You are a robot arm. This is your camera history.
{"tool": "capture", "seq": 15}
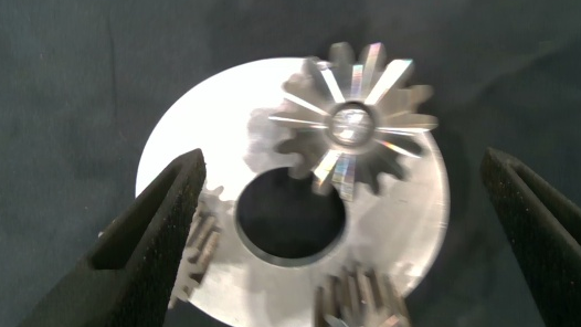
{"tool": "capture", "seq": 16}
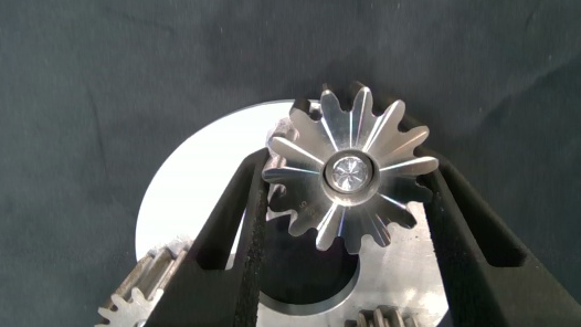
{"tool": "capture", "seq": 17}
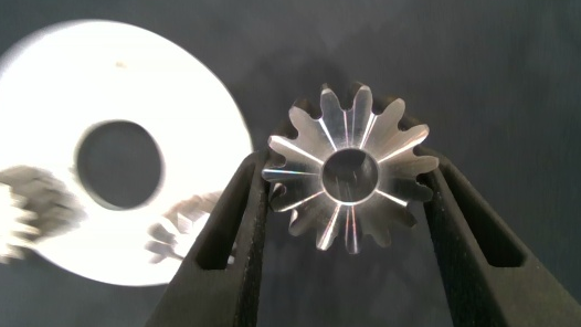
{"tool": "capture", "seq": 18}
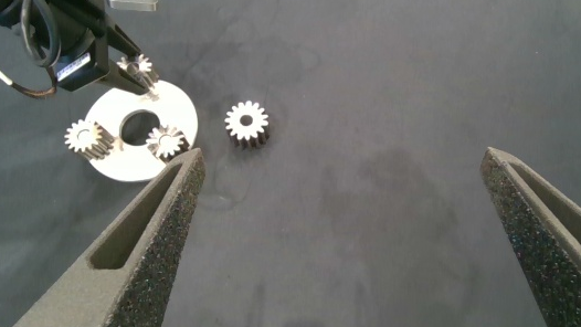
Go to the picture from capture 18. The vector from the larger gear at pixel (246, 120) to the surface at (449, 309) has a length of 30.6 centimetres.
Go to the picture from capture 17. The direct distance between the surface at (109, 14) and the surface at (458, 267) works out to 19.1 centimetres.
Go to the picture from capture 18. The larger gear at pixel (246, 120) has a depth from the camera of 42.8 centimetres.
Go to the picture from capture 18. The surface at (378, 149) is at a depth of 43.3 centimetres.
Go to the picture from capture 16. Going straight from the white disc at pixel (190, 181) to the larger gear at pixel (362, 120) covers 7.3 centimetres.
